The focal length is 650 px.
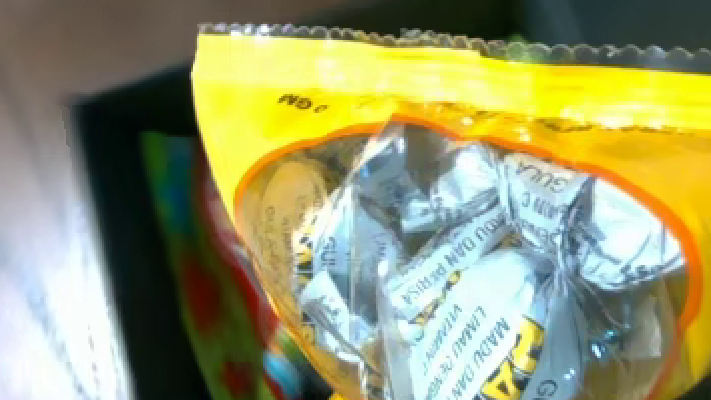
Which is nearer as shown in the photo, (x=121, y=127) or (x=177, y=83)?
(x=177, y=83)

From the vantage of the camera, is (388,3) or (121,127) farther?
(121,127)

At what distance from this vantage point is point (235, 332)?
0.29 metres

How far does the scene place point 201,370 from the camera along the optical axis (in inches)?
10.76

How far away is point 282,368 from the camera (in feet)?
0.90

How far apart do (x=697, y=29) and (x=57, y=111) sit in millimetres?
308

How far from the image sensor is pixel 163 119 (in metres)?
0.28

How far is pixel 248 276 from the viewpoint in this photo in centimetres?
28.8

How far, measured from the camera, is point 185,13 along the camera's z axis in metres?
0.35

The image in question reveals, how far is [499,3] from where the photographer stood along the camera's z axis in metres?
0.25

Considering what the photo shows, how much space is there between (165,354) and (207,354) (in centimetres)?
2.5

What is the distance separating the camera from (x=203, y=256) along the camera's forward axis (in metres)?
0.29

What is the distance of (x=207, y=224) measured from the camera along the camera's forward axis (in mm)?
295

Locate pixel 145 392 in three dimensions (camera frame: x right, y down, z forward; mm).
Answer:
(-72, 67, 238)

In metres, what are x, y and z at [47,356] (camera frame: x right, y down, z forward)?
(-0.148, 0.076, 0.340)

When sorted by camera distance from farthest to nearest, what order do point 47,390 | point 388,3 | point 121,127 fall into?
1. point 47,390
2. point 121,127
3. point 388,3

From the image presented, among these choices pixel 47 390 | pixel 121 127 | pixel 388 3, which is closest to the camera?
pixel 388 3

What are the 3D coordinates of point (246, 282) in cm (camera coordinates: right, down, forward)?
(-4.5, 3.5, 28.8)

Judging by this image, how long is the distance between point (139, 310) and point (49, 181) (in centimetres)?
13.6

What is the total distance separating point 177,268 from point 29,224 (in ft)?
0.37

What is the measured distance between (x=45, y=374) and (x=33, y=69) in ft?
0.51

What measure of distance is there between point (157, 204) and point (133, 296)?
5.0 cm
